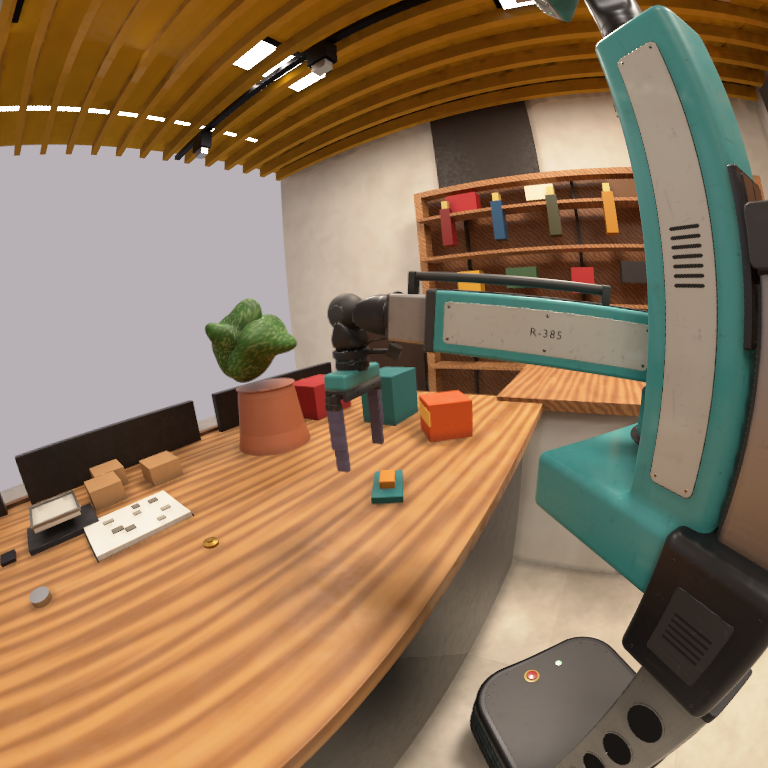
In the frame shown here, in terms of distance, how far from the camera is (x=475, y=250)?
320.1 centimetres

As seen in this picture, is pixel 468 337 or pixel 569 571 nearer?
pixel 468 337

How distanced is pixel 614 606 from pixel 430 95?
425.5 centimetres

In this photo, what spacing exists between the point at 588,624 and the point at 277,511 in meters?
1.370

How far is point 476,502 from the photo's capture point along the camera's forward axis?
27.50 inches

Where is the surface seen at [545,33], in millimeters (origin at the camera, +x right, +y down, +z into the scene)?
(1232, -2673, 1473)

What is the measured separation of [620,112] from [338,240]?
4436 mm

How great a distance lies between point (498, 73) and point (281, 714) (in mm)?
4097

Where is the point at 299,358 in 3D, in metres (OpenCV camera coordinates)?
(-1.264, -0.382, 5.105)

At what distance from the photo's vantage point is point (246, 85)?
2.034 meters

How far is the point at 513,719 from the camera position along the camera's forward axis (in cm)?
57.3

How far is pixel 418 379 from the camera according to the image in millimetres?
3996

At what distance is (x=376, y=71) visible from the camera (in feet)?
7.560

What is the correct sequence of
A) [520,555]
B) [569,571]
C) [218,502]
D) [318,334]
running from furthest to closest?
[318,334], [520,555], [569,571], [218,502]

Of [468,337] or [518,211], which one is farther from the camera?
[518,211]

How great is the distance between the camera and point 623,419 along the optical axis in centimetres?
118.3

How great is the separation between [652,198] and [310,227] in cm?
486.7

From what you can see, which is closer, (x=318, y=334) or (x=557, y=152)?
(x=557, y=152)

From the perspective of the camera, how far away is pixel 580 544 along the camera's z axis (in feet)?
4.503

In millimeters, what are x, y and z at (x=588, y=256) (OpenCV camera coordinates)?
(1844, -1150, 2627)

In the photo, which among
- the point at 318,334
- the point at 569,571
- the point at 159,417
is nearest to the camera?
the point at 159,417

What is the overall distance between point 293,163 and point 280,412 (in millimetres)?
4545

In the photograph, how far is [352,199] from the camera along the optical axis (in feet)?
13.111
